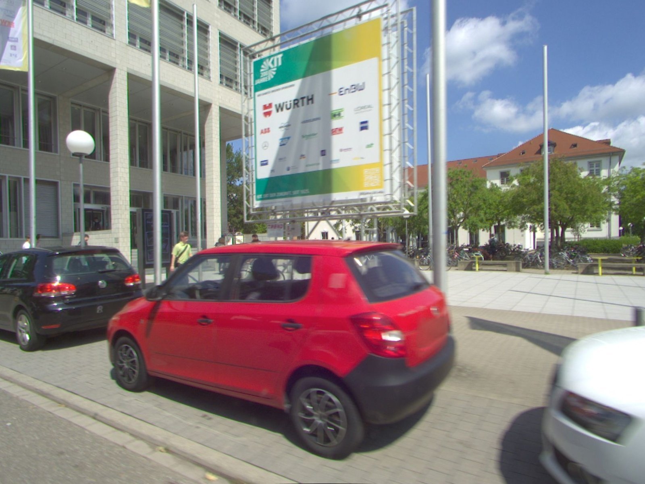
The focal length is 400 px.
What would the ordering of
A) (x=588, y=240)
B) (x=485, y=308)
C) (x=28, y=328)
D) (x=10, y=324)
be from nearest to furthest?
(x=28, y=328) < (x=10, y=324) < (x=485, y=308) < (x=588, y=240)

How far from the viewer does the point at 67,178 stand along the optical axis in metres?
20.8

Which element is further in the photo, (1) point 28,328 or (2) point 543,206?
(2) point 543,206

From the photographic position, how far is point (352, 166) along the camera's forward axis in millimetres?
7141

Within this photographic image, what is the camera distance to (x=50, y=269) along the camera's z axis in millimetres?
5738

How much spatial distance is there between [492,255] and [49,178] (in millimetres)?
25215

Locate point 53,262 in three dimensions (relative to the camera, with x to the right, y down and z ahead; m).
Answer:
(-3.96, 0.30, 5.84)

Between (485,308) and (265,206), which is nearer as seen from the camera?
(265,206)

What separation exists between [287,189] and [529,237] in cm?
4372

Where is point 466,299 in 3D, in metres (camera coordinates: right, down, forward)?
(3.91, 1.51, 10.68)

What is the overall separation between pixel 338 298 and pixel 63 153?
2302cm

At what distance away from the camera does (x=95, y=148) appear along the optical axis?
9.28 metres

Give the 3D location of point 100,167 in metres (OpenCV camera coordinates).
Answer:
(-12.46, -4.03, 22.30)

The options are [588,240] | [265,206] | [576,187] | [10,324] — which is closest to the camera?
[10,324]

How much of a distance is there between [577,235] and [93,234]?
4661 centimetres

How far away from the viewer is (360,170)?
701cm

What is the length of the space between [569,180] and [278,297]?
1067 inches

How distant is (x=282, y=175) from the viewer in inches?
314

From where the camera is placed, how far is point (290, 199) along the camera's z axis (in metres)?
7.89

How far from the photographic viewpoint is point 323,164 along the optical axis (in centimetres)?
743

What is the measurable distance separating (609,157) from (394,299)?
56260mm

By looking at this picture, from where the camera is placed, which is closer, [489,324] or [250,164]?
[489,324]

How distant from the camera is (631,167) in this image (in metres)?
25.2
